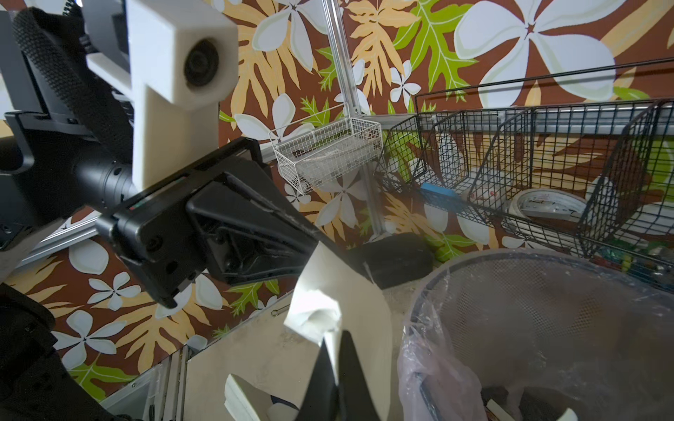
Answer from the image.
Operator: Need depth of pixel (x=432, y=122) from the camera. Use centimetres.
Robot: around 48.7 cm
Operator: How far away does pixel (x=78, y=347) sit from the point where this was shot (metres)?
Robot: around 0.572 m
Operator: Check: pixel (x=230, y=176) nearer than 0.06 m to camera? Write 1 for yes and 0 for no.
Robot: 0
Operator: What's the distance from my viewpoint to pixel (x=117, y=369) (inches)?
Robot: around 24.7 in
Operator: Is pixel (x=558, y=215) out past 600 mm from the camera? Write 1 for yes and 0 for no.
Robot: 0
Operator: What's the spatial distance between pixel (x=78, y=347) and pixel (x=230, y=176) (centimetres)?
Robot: around 78.7 cm
